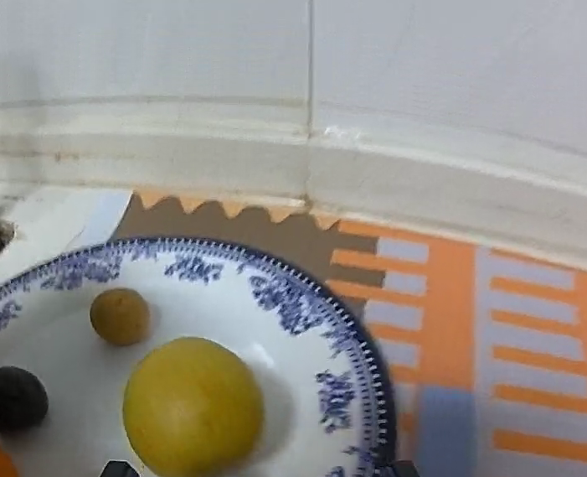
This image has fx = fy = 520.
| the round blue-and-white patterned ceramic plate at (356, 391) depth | 0.194 metres |
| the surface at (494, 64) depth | 0.266 metres |
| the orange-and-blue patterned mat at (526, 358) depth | 0.224 metres |
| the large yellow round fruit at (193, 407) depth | 0.156 metres |
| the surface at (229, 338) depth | 0.227 metres |
